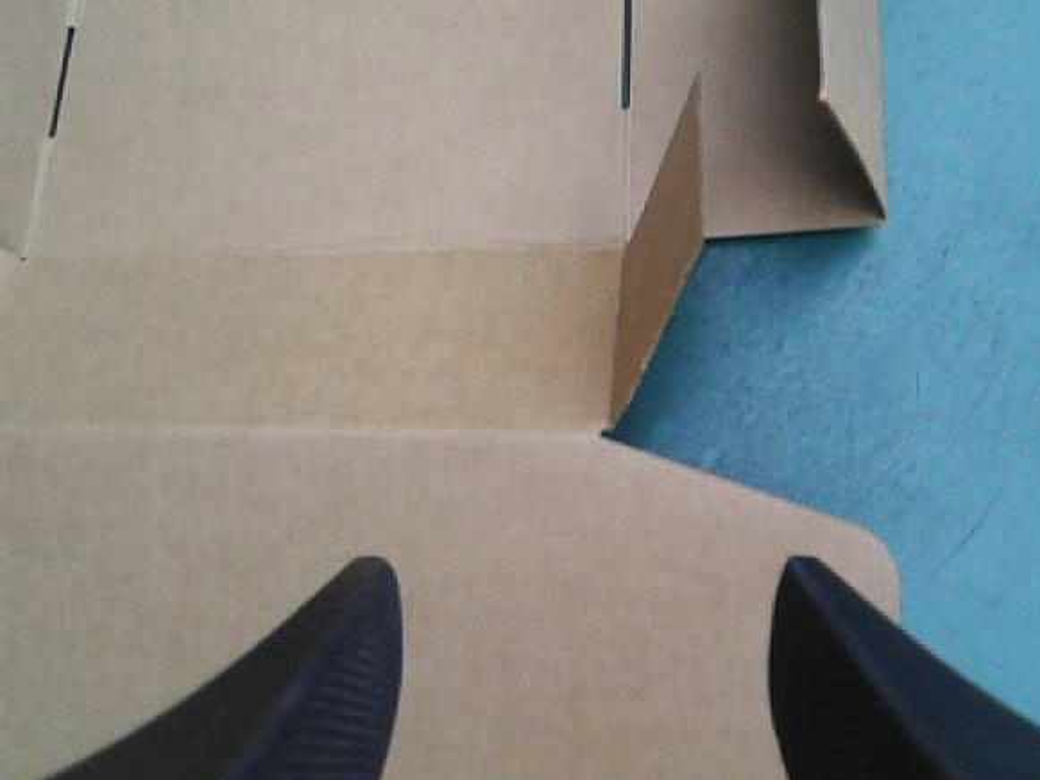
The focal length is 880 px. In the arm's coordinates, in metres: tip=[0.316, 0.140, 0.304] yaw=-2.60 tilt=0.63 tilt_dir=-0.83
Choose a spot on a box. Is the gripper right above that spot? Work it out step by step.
Box: at (323, 340)
Spot straight below the gripper: (648, 620)
Error right in the picture ≈ -0.132 m
Error up in the picture ≈ 0.108 m
Picture right, in the arm's axes = (cos(yaw), sin(yaw)) = (cos(-2.60), sin(-2.60)) = (-0.857, -0.516)
Picture up, in the arm's axes = (-sin(yaw), cos(yaw)) = (0.516, -0.857)
Move = error right × picture right + error up × picture up = -0.132 × (-0.857, -0.516) + 0.108 × (0.516, -0.857) = (0.169, -0.024) m
Goal = tip + move = (0.316, 0.140) + (0.169, -0.024) = (0.485, 0.116) m
Distance to move = √(0.169² + (-0.024)²) = 0.171 m
Lined up (within 0.02 m)? 0.171 ≥ 0.02, so no
